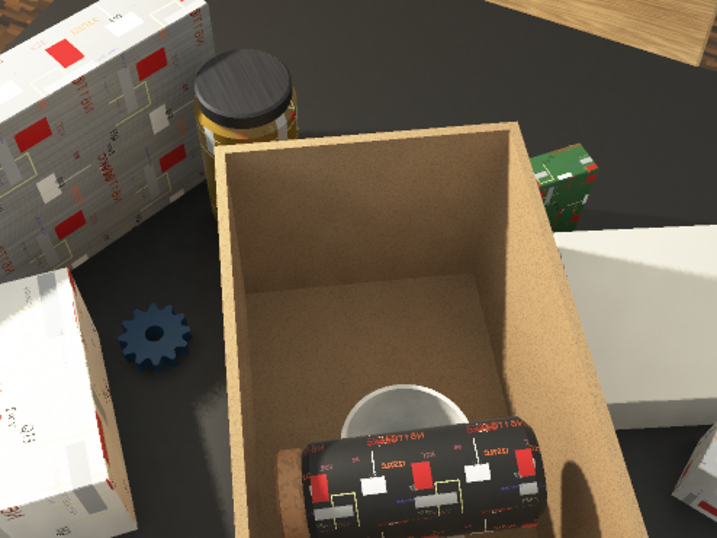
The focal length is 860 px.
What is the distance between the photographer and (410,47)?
34.04 inches

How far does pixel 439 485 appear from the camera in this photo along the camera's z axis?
1.508 feet

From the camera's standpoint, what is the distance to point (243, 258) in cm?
65.0

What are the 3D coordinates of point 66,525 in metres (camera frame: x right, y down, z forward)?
(-0.187, 0.164, 0.537)

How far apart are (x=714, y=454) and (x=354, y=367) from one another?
0.840ft

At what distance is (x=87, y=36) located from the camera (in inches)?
23.81

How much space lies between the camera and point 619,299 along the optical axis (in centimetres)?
64.5

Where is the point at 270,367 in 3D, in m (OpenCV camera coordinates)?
(-0.067, 0.076, 0.653)

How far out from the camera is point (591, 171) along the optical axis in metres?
0.674

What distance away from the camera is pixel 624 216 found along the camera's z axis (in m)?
0.751

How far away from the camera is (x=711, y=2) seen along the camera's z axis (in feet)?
5.315

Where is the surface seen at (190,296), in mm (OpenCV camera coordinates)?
(-136, 22, 691)

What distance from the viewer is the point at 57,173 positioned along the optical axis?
0.621m
